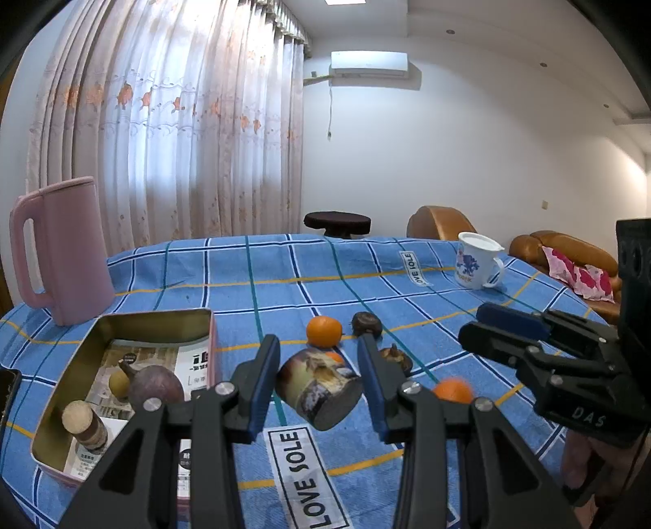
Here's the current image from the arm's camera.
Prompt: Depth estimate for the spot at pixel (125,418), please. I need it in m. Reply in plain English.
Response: Somewhere near 0.14 m.

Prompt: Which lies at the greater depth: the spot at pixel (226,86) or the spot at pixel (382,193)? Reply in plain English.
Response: The spot at pixel (382,193) is farther.

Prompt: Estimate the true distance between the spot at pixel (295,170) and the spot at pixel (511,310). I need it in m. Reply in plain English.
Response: Looks like 2.49 m.

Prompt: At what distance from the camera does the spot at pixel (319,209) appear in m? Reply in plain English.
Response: About 2.63 m.

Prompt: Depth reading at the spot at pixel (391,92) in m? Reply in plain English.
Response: 1.99 m, roughly.

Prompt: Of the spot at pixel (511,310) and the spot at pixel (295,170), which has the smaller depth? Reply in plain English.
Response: The spot at pixel (511,310), it seems.

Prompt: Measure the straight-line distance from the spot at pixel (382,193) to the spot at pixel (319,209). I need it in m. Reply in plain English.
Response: Roughly 0.70 m.

